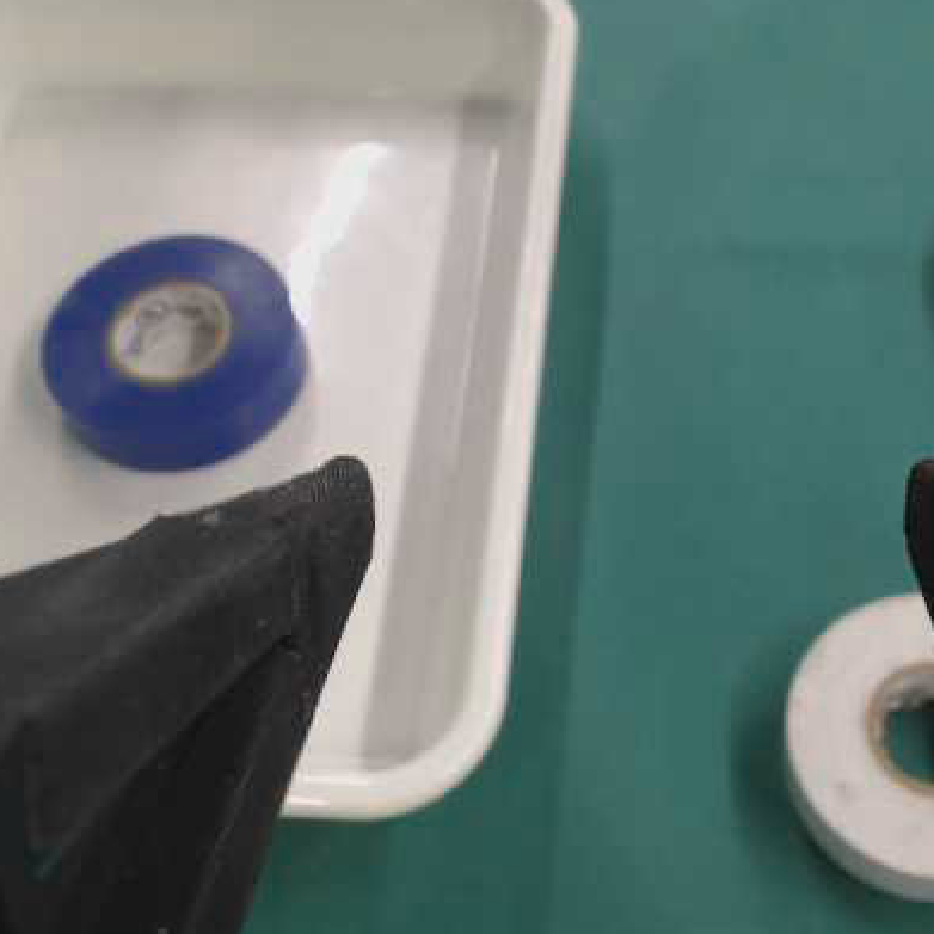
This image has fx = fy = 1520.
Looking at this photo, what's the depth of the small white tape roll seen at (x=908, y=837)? 37.2 cm
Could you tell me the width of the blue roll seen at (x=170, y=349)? 7.2 cm
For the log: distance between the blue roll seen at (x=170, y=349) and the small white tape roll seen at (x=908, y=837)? 26.1 cm
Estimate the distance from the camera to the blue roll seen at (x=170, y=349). 46.8 cm
